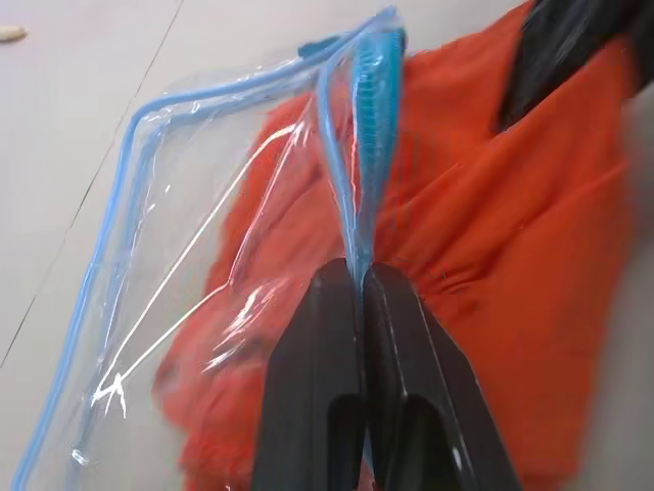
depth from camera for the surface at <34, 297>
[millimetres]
About 208 millimetres from the camera.
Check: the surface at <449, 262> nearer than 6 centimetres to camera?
nope
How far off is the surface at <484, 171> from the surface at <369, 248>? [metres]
Estimated: 0.051 metres.
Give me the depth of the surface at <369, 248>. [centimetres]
Around 9.2 centimetres.
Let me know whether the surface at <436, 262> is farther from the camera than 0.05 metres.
yep
